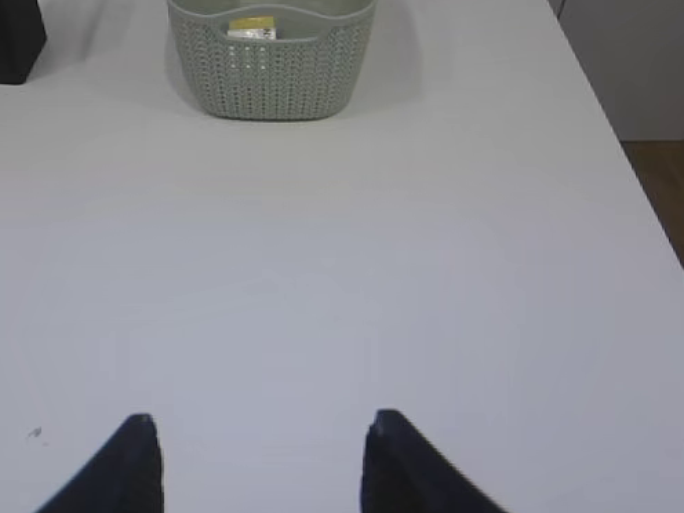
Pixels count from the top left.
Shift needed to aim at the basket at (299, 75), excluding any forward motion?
3.8 cm to the right / 1.2 cm up

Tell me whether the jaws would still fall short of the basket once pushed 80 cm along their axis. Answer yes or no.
no

